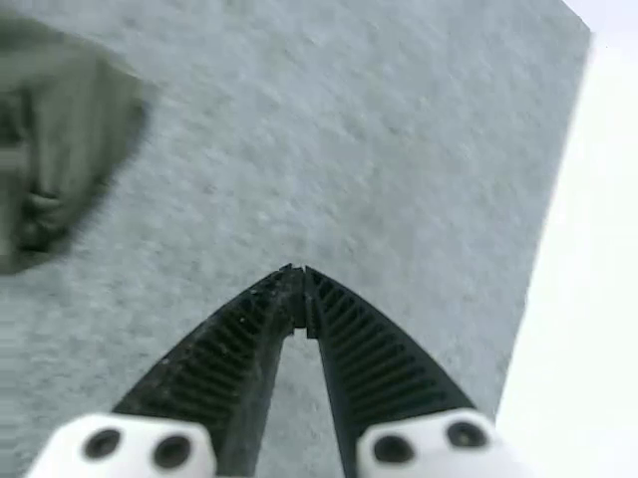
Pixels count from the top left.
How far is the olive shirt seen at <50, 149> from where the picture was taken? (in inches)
about 9.0 in
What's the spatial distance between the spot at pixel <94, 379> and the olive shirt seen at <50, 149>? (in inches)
about 4.9 in
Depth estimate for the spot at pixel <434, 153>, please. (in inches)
about 14.4 in
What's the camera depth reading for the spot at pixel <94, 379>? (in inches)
about 9.7 in
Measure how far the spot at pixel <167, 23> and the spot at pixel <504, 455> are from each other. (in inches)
about 10.3 in
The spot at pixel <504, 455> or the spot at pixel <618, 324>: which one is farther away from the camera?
the spot at pixel <618, 324>
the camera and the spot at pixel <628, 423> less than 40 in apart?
yes
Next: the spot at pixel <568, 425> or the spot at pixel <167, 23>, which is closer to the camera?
the spot at pixel <167, 23>
